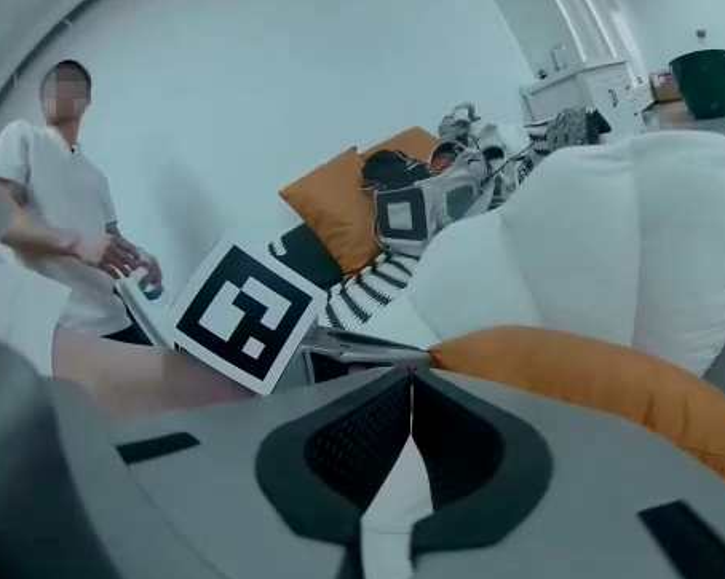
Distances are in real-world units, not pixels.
The distance of the spot at pixel 316,185 from the spot at pixel 419,78 is about 33.0 inches.
Seen from the camera, of the spot at pixel 435,211 and the spot at pixel 604,102 the further one is the spot at pixel 604,102.
By my estimate, the spot at pixel 382,29 is 33.9 inches from the camera.
